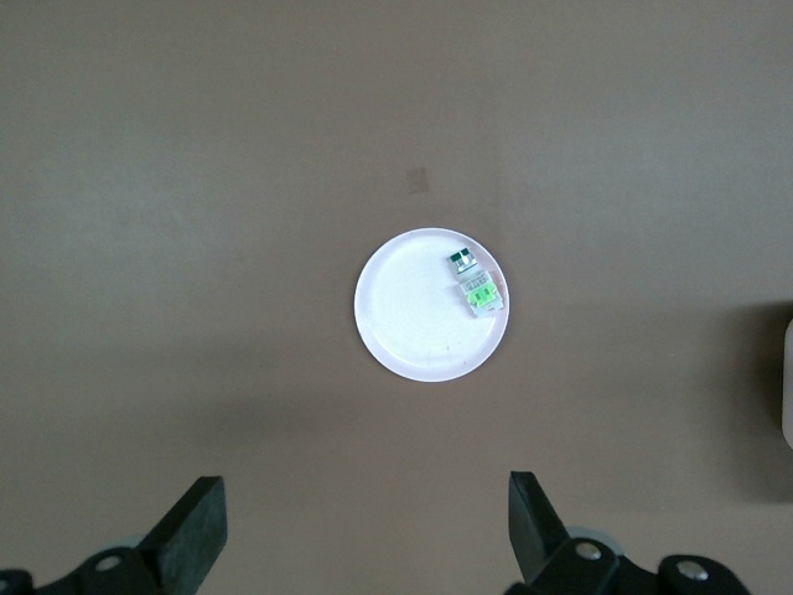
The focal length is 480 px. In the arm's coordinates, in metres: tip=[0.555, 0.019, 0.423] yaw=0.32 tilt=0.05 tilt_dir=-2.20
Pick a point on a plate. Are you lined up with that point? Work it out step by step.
Plate: at (419, 329)
Where the gripper would land: (405, 313)
Error right in the image ≈ 0.016 m
Error up in the image ≈ -0.019 m
Image right, in the arm's axes = (cos(yaw), sin(yaw)) = (cos(0.32), sin(0.32)) = (0.949, 0.315)
Image up, in the arm's axes = (-sin(yaw), cos(yaw)) = (-0.315, 0.949)
Move = error right * image right + error up * image up = 0.016 * (0.949, 0.315) + (-0.019) * (-0.315, 0.949) = (0.021, -0.013) m
Goal = tip + move = (0.555, 0.019) + (0.021, -0.013) = (0.576, 0.006) m
Length of the move = sqrt(0.021^2 + (-0.013)^2) = 0.025 m
Lined up (within 0.02 m)? 0.025 >= 0.02, so no
